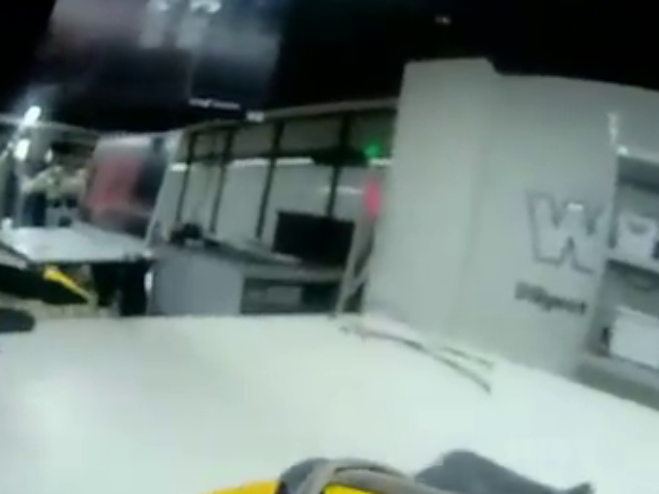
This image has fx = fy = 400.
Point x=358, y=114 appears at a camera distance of 4340 millimetres.
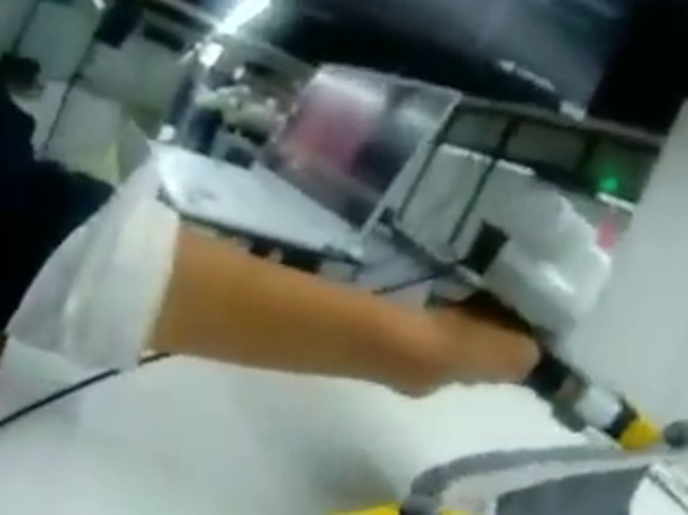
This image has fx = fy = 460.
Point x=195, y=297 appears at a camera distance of 226 millimetres.
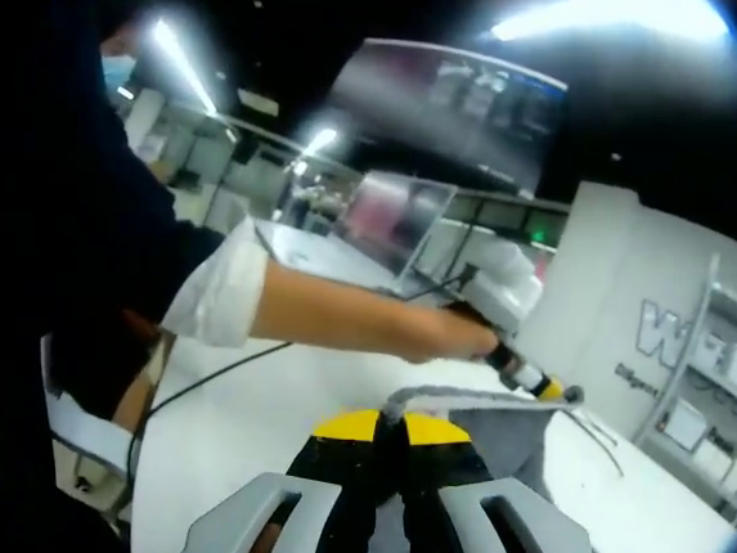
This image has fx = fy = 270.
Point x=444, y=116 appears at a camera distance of 543 millimetres.
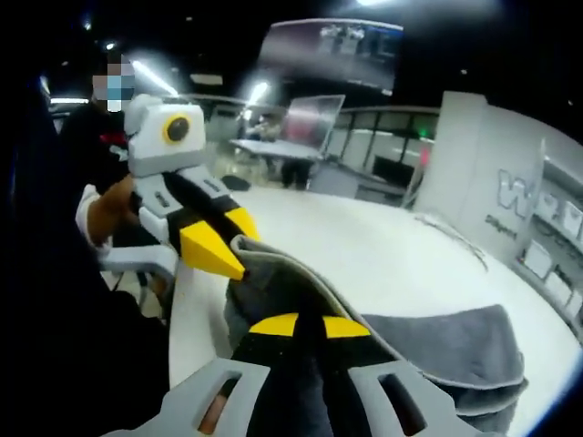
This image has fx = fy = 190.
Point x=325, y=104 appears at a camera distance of 615 millimetres.
